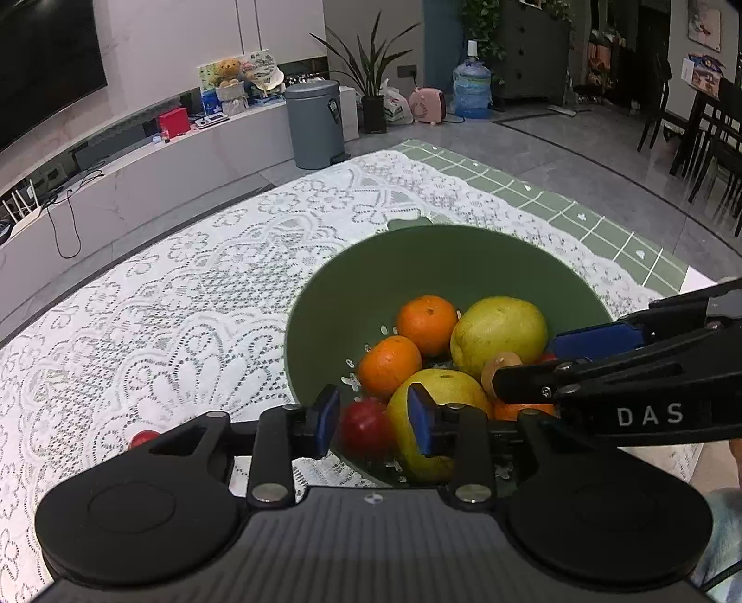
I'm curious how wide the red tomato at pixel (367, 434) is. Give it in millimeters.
~30 mm
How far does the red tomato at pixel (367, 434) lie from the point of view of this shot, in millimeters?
~181 mm
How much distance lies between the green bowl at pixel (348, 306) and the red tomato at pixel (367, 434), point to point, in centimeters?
~9.6 cm
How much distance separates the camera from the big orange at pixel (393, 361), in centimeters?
~21.8 cm
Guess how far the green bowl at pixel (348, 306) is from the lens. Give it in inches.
~9.6 in
